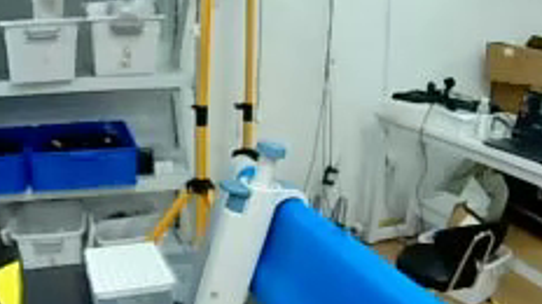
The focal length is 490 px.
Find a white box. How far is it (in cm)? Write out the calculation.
Position in the image: (131, 281)
Edges: (92, 293), (173, 280)
Span in the image = √((173 - 92)² + (293 - 280)²) = 82 px
Physical span ≈ 10.3 cm
Depth = focal length × physical span / span in the image = 490 × 10.3 / 82 = 61.5 cm
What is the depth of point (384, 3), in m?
2.587
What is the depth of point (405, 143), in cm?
281.1
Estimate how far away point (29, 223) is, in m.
2.129
